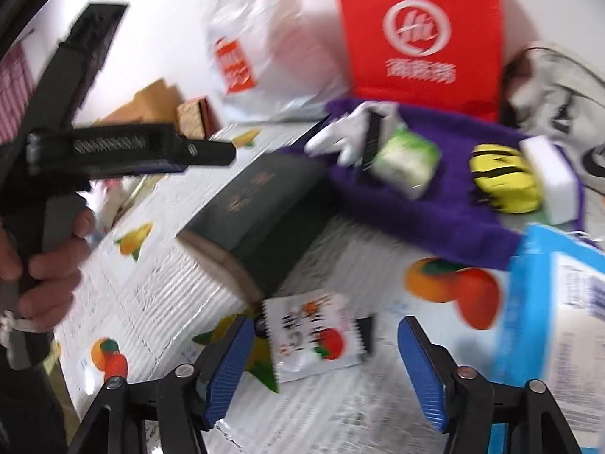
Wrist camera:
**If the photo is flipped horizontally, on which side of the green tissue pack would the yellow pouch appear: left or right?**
Left.

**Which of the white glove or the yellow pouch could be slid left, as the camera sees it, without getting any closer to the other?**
The white glove.

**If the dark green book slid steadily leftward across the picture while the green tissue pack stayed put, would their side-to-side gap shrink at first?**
No.

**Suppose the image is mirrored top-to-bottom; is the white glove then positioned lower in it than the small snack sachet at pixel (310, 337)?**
Yes.

